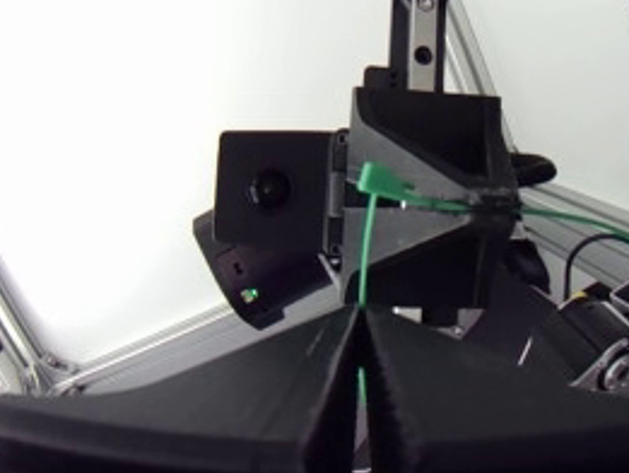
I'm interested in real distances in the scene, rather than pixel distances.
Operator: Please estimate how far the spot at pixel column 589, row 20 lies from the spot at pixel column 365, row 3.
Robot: 34.8 cm
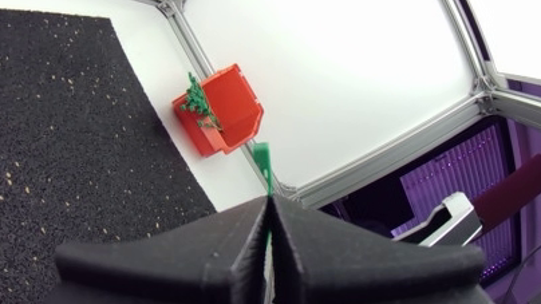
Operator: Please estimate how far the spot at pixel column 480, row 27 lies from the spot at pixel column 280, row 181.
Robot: 76.9 cm
